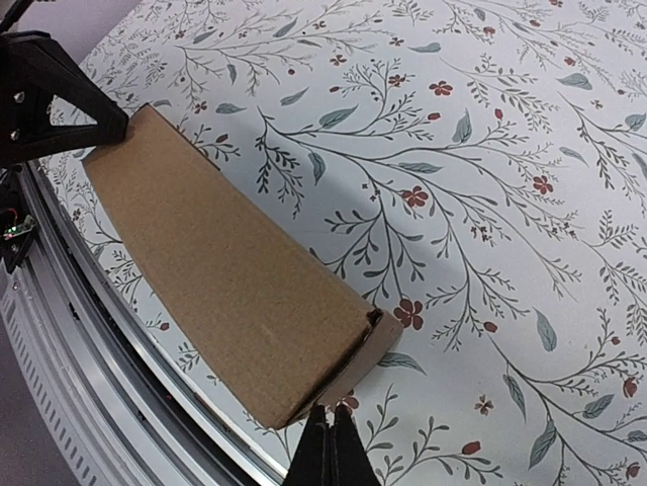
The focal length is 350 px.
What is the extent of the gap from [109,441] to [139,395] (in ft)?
0.184

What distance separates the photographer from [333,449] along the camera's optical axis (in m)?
0.071

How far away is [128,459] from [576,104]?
44.0cm

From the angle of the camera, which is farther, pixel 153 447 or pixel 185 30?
pixel 185 30

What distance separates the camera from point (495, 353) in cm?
17.1

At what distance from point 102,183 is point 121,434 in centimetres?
19.3

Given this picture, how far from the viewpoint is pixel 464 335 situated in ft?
0.589

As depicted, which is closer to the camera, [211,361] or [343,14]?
[211,361]

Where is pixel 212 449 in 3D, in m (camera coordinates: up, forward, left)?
(-0.142, 0.198, 0.077)

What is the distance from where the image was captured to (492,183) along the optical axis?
0.203m

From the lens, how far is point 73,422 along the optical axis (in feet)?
0.711

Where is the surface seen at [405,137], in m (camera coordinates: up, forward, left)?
(0.072, 0.229, -0.057)

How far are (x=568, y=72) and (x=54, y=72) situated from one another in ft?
1.167

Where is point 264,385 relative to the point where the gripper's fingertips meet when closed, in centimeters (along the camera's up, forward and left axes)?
(0.7, 0.8, 2.0)

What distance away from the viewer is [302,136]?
25.0 centimetres

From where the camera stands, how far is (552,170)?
19.5 centimetres

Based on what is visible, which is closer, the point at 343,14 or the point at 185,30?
the point at 343,14

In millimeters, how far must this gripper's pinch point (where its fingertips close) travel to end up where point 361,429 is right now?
101

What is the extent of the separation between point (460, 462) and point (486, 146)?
0.654 feet

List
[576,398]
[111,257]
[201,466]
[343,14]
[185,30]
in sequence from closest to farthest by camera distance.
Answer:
1. [576,398]
2. [201,466]
3. [111,257]
4. [343,14]
5. [185,30]

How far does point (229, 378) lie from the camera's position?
10.4 cm

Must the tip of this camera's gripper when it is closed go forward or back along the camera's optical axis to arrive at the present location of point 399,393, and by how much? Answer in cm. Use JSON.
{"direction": "forward", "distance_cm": 8.5}

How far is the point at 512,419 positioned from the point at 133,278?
283 millimetres

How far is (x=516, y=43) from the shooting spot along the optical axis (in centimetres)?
23.5

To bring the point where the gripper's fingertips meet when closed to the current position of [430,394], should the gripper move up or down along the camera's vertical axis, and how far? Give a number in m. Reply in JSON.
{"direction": "down", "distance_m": 0.033}

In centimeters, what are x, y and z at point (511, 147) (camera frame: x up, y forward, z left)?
(6.4, 20.8, -12.8)

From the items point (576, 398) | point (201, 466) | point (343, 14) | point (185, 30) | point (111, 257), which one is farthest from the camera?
point (185, 30)
